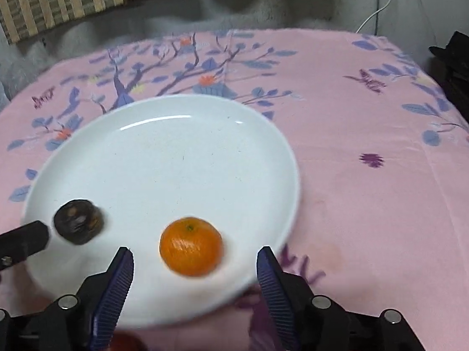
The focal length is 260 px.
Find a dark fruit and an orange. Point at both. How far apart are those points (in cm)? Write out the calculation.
Dark fruit: at (79, 219), depth ≈ 20.0 cm
Orange: at (190, 244), depth ≈ 16.2 cm
Gap across the image ≈ 9.5 cm
Depth gap = 20.0 - 16.2 = 3.8 cm
Distance = √(gap across the image² + depth gap²) = √(9.5² + 3.8²) = 10.2 cm
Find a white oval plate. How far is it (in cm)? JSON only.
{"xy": [158, 161], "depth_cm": 26.6}
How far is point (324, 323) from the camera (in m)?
0.062
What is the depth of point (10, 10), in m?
0.749
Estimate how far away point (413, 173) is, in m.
0.197
